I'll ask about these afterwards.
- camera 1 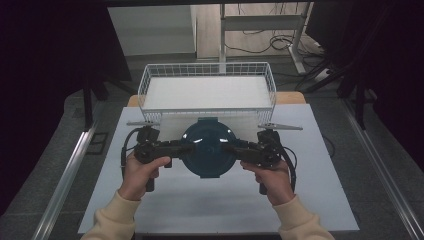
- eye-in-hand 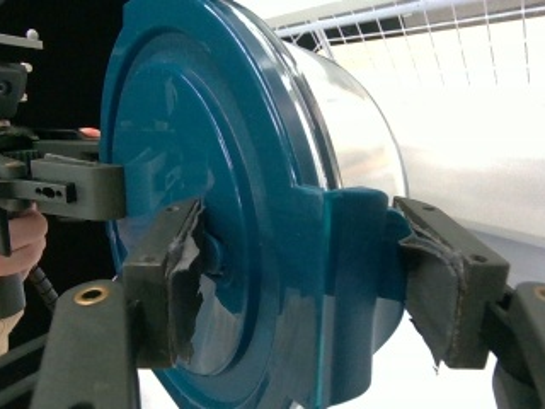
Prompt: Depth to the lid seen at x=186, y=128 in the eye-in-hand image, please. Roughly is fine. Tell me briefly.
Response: Maybe 102 mm.

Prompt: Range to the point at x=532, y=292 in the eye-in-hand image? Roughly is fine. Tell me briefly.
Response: That's 64 mm.

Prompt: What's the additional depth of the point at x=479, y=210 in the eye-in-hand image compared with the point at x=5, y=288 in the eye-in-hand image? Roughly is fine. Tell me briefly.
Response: Something like 61 mm.

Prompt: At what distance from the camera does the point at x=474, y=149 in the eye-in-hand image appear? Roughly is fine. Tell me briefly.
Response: Roughly 321 mm from the viewpoint.

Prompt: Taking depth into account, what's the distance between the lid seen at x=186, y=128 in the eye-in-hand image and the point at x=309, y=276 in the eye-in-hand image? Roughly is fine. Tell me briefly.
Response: Around 56 mm, point to point.

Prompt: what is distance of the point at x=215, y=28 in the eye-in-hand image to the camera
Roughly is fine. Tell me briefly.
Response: The camera is 85 mm from the point at x=215, y=28 in the eye-in-hand image.

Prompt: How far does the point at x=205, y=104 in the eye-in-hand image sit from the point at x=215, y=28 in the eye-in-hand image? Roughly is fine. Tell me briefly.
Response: Looks like 18 mm.

